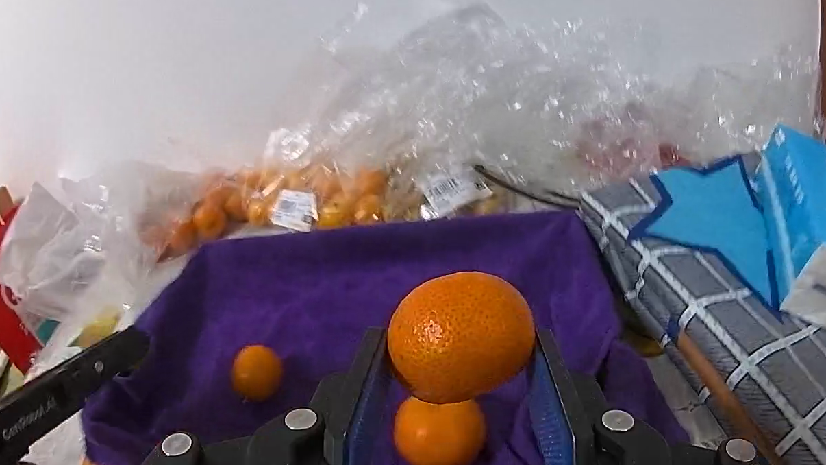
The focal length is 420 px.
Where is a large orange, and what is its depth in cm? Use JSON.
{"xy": [460, 333], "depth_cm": 10.2}
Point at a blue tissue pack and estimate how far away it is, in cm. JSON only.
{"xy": [803, 219], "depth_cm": 18.8}
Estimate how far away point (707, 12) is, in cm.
35.4
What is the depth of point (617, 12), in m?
0.369
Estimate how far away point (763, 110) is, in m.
0.351
